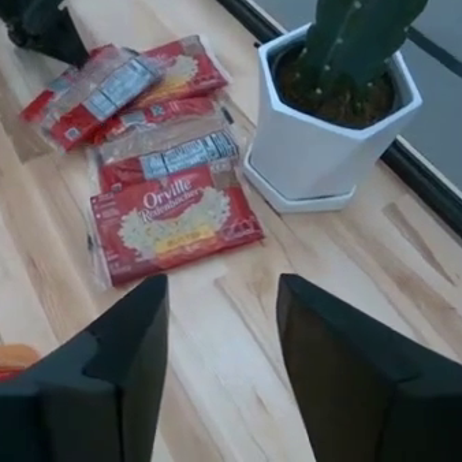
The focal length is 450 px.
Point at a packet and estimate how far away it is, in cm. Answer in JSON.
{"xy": [175, 218], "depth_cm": 45.3}
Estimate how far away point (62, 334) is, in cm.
40.9
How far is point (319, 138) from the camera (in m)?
0.367
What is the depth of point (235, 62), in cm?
59.8
